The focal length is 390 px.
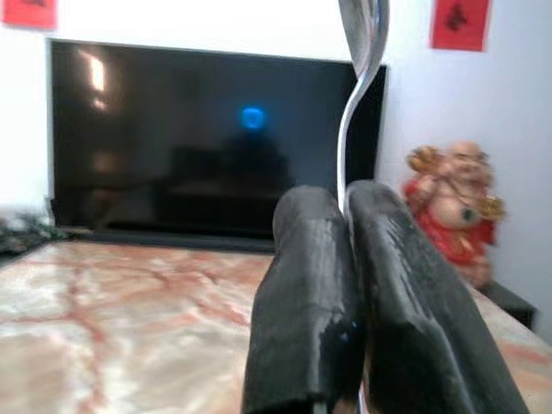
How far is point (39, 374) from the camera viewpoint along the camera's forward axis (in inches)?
16.07

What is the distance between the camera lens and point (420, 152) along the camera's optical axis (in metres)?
1.249

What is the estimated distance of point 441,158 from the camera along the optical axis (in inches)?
48.29

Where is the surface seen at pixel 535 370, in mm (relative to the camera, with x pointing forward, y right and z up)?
(477, 324, -204)

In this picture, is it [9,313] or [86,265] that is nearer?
[9,313]

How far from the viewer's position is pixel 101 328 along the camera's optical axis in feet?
1.674

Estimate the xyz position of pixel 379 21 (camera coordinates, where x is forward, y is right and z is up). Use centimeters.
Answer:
(10.0, 2.7, 4.8)

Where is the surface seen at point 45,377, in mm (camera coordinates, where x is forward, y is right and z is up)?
(405, -242, -179)

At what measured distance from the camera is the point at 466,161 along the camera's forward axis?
3.899ft

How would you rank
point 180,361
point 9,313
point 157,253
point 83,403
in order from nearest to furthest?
1. point 83,403
2. point 180,361
3. point 9,313
4. point 157,253

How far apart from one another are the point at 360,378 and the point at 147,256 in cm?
81.7

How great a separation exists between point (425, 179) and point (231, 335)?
34.99 inches

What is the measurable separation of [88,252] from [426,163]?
998 mm

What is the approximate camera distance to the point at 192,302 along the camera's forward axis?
1.983ft

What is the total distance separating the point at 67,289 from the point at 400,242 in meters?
0.678

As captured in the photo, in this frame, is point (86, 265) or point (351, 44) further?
point (86, 265)

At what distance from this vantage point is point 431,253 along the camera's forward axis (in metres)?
0.068

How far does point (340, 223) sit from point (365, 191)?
1.2cm

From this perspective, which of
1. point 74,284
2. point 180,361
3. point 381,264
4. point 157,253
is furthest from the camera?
point 157,253

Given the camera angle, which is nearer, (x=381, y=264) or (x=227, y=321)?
(x=381, y=264)

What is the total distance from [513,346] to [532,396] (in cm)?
12.1

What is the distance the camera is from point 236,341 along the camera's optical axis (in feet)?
1.638

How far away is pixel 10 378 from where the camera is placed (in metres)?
0.401
